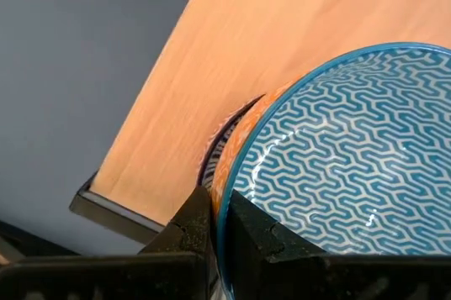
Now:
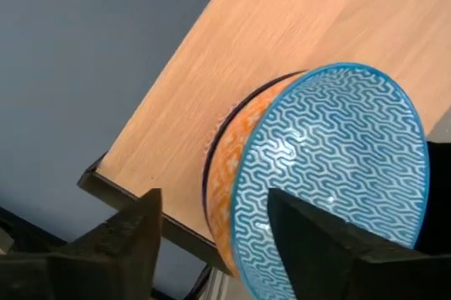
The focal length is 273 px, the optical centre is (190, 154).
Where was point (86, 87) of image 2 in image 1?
[79, 101]
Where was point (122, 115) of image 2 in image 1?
[117, 124]
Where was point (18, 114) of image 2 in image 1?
[16, 134]
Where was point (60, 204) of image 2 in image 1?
[66, 217]
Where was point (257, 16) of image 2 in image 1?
[236, 18]
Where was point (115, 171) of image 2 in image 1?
[109, 187]
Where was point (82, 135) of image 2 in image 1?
[81, 148]
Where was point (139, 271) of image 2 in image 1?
on the gripper
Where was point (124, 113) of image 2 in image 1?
[120, 122]
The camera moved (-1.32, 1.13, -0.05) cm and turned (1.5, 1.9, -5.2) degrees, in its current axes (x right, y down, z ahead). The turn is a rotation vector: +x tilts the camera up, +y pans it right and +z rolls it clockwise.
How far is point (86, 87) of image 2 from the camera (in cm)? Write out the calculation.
In image 1: (79, 101)
Lens distortion: small
Without the rotation = (79, 101) rotated by (-1.5, -1.9, 5.2) degrees = (74, 97)
Shift in x = 74 - 86 = -12 px
Pixels from centre = 74 - 190 = -116 px
Depth = (focal length * move right - pixels from centre * move ahead) / shift = (273 * (-1.32) - (-116) * (-0.05)) / (-12) = (-360.36 - 5.8) / (-12) = -366.16 / (-12) = 30.5 cm
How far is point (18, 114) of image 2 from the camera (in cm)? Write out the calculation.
In image 1: (16, 134)
Lens distortion: small
Without the rotation = (16, 134) rotated by (-1.5, -1.9, 5.2) degrees = (6, 124)
Shift in x = 6 - 18 = -12 px
Pixels from centre = 6 - 190 = -184 px
Depth = (focal length * move right - pixels from centre * move ahead) / shift = (273 * (-1.32) - (-184) * (-0.05)) / (-12) = (-360.36 - 9.2) / (-12) = -369.56 / (-12) = 30.8 cm
